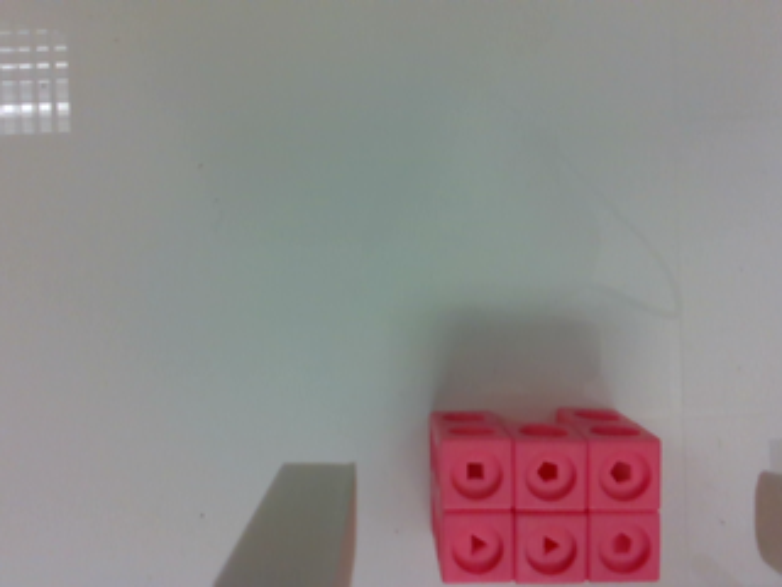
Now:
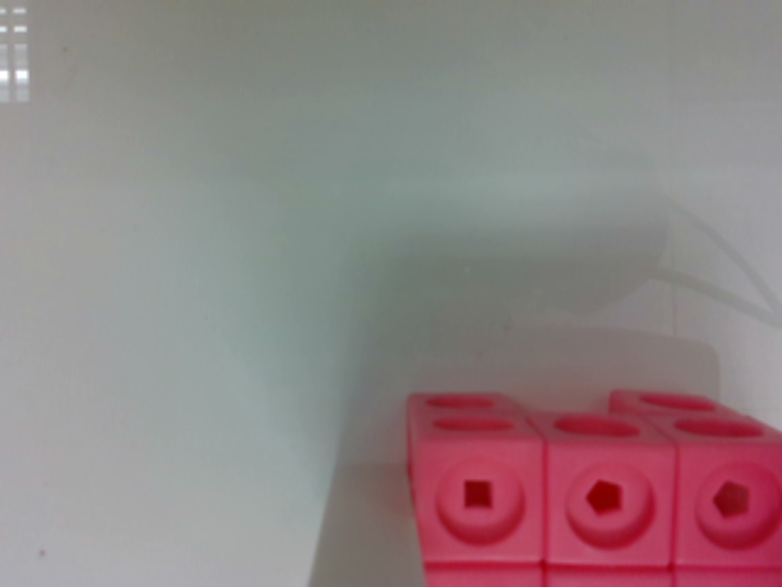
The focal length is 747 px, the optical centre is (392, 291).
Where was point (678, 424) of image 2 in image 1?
[592, 428]
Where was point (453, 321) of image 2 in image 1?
[458, 365]
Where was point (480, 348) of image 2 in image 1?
[475, 382]
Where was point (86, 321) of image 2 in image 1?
[229, 368]
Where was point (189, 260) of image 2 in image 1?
[292, 329]
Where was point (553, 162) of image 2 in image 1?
[520, 264]
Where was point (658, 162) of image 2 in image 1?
[586, 263]
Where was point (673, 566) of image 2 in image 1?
[588, 510]
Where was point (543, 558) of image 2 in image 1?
[513, 507]
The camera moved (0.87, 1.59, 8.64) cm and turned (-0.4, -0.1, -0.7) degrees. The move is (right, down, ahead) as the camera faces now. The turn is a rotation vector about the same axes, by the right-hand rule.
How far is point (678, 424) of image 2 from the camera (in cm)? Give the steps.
Same point in image 1: (592, 428)
Lens distortion: small
Without the rotation = (592, 428) rotated by (0.4, 0.1, 0.7) degrees = (591, 425)
Parallax in x = 591 - 678 = -87 px
Pixels from centre = 591 - 392 = 199 px
Depth = (focal length * move right - pixels from centre * move ahead) / parallax = (747 * 0.87 - 199 * 8.64) / (-87) = (649.89 - 1719.36) / (-87) = -1069.47 / (-87) = 12.3 cm
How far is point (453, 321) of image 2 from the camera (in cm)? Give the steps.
Same point in image 1: (458, 365)
Lens distortion: small
Without the rotation = (458, 365) rotated by (0.4, 0.1, 0.7) degrees = (458, 361)
Parallax in y = 361 - 321 = 40 px
Pixels from centre = 361 - 291 = 70 px
Depth = (focal length * move down - pixels from centre * move ahead) / parallax = (747 * 1.59 - 70 * 8.64) / 40 = (1187.73 - 604.8) / 40 = 582.93 / 40 = 14.6 cm
